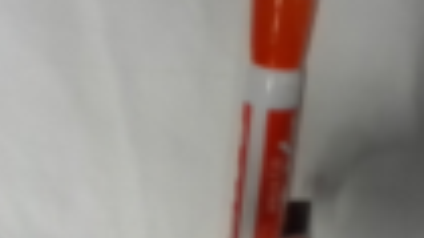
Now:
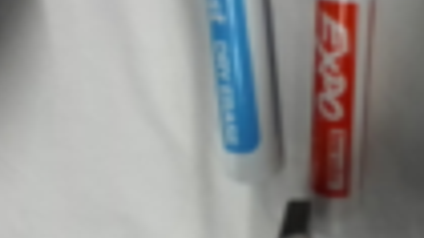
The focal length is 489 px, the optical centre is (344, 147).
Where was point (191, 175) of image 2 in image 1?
out of view
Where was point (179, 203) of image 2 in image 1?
out of view
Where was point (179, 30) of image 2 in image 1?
out of view
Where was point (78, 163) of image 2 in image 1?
out of view
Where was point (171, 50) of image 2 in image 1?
out of view
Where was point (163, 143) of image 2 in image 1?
out of view
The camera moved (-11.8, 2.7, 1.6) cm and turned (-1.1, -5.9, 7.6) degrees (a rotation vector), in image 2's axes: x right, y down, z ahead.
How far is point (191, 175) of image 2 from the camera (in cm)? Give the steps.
Same point in image 1: out of view, so can't triangulate
Depth ≈ 18.0 cm
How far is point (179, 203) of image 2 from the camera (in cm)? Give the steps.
Same point in image 1: out of view, so can't triangulate
Depth ≈ 18.6 cm
